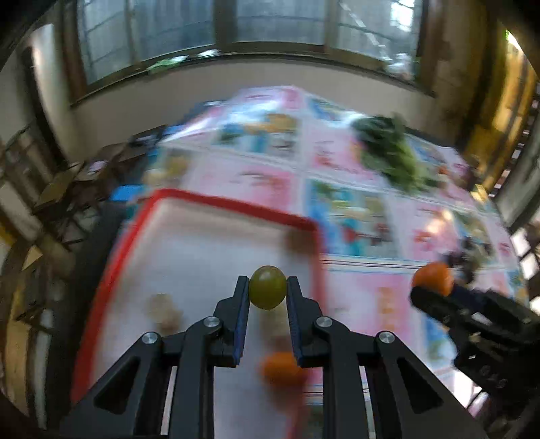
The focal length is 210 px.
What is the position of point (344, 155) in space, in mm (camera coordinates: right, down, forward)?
(129, -122, 321)

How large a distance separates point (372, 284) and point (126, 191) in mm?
324

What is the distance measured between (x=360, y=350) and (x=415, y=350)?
16.8 centimetres

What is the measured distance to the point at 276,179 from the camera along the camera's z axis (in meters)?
0.270

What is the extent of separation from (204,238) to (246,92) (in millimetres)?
348

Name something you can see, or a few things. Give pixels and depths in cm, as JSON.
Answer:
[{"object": "orange fruit", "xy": [280, 368], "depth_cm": 12.3}, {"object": "red-rimmed white tray", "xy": [236, 203], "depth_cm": 21.2}, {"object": "small green round fruit", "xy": [267, 287], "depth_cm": 10.3}]

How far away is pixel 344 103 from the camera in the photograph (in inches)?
37.25

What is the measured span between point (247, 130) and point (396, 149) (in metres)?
0.268

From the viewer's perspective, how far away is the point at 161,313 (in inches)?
5.73

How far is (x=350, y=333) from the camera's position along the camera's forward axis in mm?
67

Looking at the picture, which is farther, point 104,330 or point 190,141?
point 190,141

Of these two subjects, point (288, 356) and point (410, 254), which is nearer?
point (288, 356)

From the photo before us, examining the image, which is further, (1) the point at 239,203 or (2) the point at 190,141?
(2) the point at 190,141

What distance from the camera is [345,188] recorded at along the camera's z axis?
11.14 inches

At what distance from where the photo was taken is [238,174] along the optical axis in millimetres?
264

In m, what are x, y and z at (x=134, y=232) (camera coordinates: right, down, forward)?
(-0.139, 0.005, 0.184)

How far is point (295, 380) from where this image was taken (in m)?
0.123

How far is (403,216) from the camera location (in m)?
0.255
